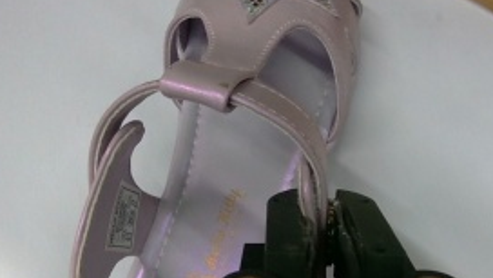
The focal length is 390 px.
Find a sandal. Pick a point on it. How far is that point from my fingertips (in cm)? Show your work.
Where the fingertips would meet: pixel (314, 228), depth ≈ 11.2 cm
Sandal: pixel (261, 44), depth ≈ 10.4 cm
Ahead = object depth - fingertip depth = 10.4 - 11.2 = -0.8 cm
Right of the fingertips ≈ -1.5 cm
Down from the fingertips ≈ -4.9 cm
Straight-line distance = √(ahead² + right² + down²) = √((-0.8)² + (-1.5)² + (-4.9)²) = 5.2 cm
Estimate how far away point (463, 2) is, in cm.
17.7
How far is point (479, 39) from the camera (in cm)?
17.2
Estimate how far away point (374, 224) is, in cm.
8.9
